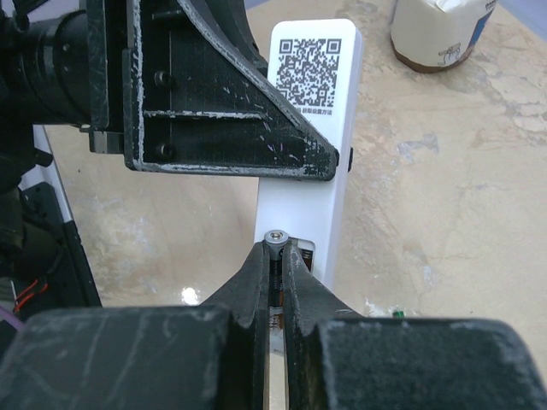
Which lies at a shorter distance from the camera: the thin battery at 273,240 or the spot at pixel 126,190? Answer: thin battery at 273,240
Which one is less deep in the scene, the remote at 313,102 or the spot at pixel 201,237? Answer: remote at 313,102
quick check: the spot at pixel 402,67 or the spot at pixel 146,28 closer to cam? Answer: spot at pixel 146,28
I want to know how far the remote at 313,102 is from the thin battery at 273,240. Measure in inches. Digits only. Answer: 2.3
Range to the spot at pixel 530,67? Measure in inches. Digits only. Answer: 18.5
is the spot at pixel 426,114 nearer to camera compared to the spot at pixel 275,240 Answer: no
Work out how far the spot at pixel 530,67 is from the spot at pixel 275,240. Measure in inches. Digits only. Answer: 21.0
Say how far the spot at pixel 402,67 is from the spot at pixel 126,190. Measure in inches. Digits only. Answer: 16.7
